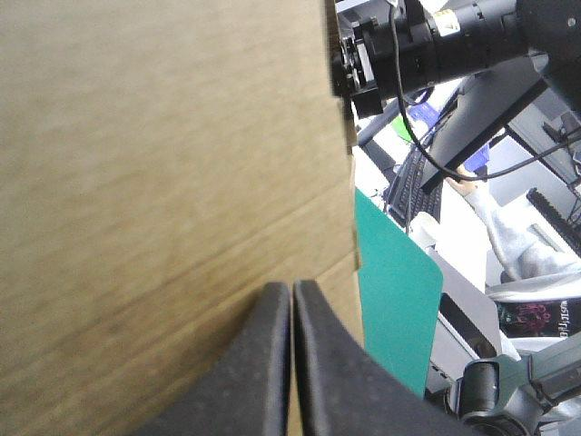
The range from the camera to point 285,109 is 119mm.
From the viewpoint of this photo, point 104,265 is 89mm away.
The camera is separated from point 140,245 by 94mm.
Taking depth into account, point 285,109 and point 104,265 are 59mm apart.
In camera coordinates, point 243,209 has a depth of 112mm.
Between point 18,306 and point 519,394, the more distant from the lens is point 519,394.
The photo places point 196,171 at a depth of 101mm.
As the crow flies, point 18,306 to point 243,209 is 51mm.
